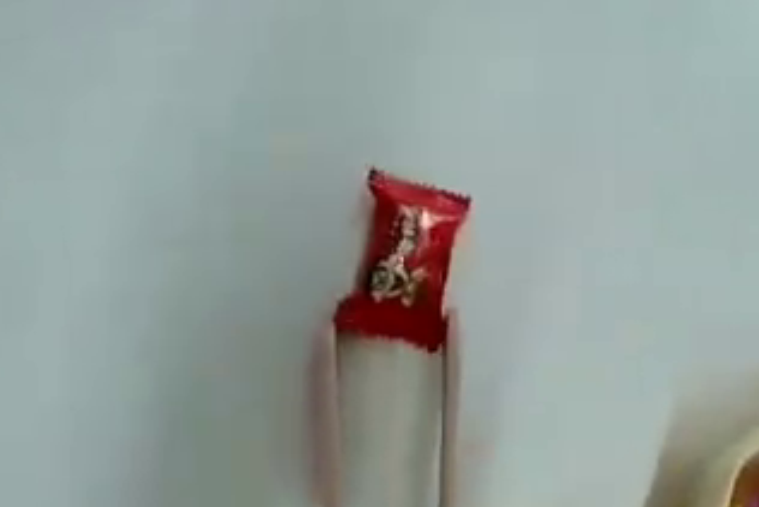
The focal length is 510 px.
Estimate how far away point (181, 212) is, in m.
0.14
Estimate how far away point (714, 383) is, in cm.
14.6
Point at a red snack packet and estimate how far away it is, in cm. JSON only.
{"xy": [402, 279], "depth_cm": 13.1}
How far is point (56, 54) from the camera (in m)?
0.13
